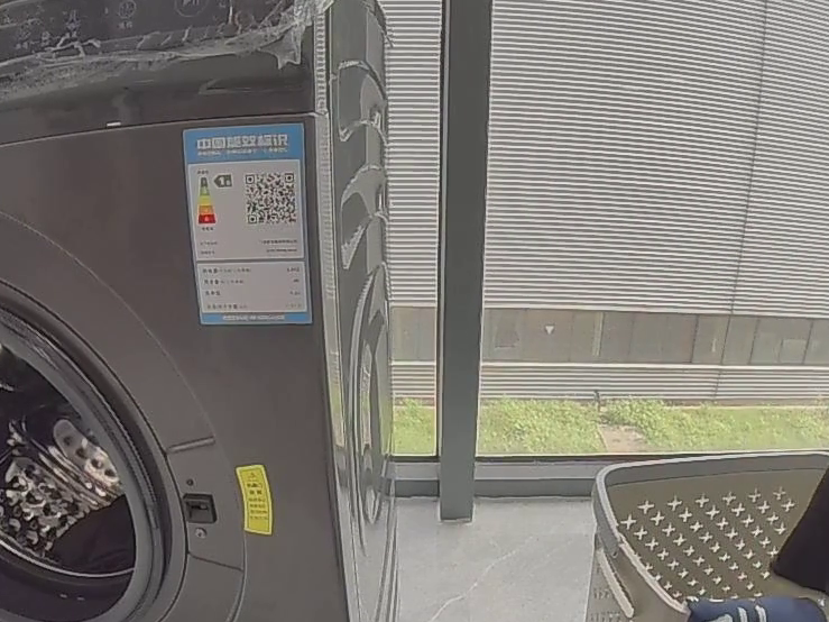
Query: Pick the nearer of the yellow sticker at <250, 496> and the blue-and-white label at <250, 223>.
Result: blue-and-white label
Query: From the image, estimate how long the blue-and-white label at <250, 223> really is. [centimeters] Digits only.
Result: 10.8
